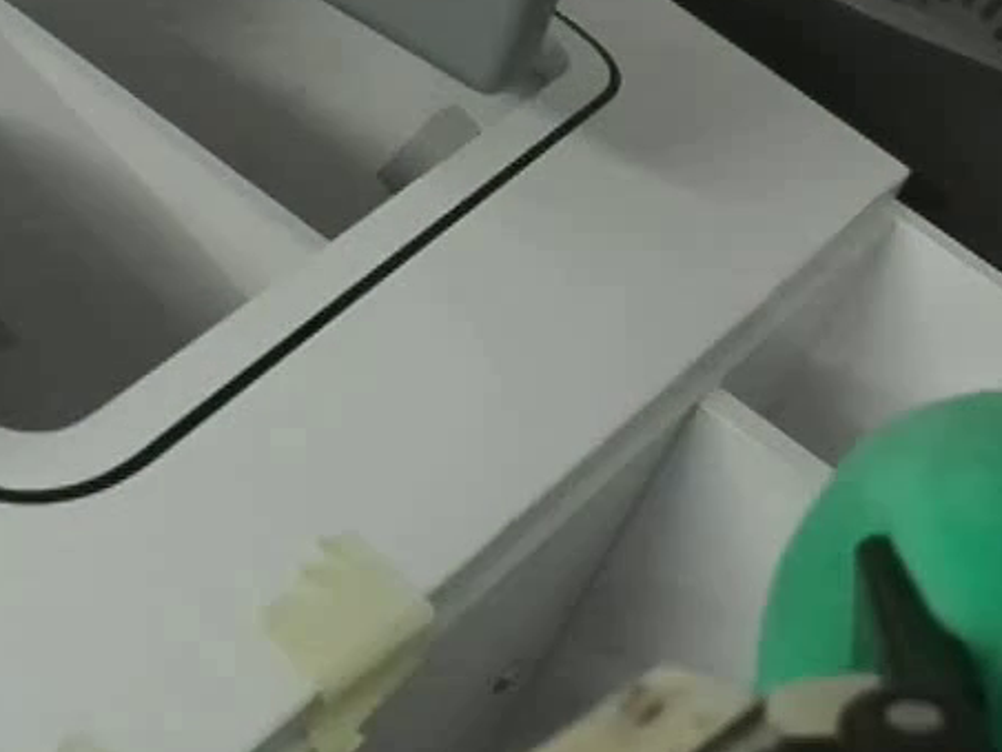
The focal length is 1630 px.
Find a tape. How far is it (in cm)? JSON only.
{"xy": [351, 617], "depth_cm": 23.3}
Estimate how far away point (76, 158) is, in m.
0.32
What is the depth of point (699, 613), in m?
0.34
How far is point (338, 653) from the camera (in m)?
0.23
